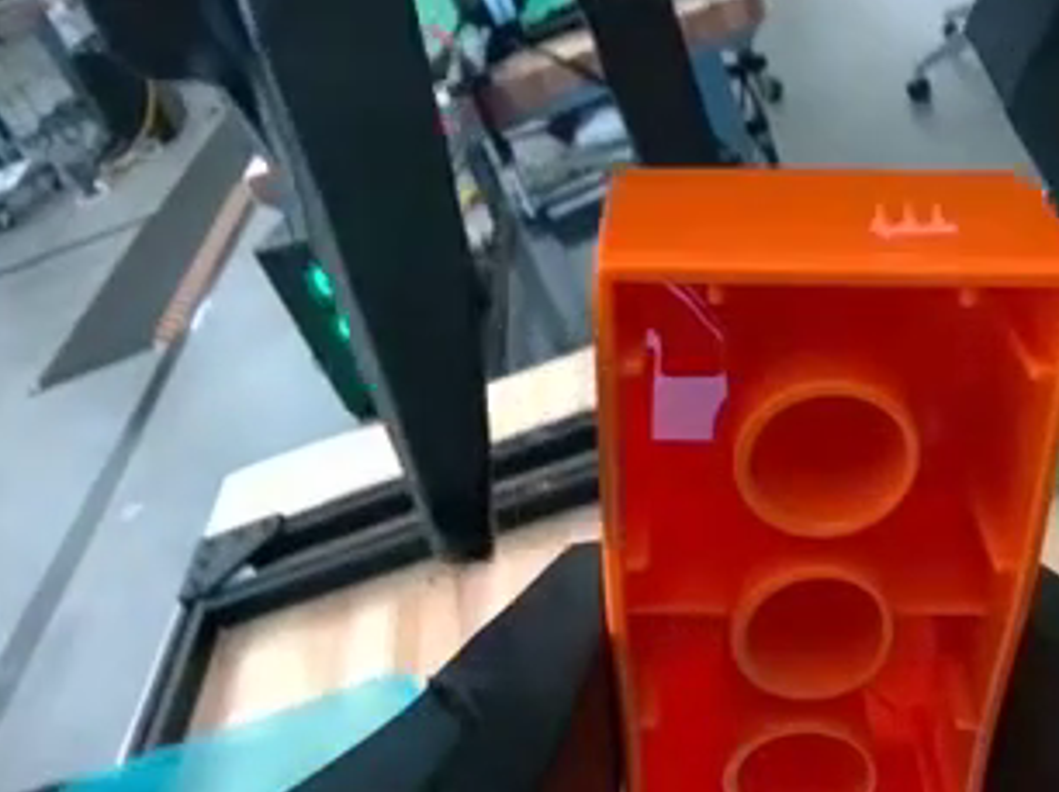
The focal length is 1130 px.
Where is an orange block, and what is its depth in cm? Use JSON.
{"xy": [825, 579], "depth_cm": 9.0}
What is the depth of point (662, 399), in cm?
8.1
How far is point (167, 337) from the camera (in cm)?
344.7
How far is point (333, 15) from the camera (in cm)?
9.4
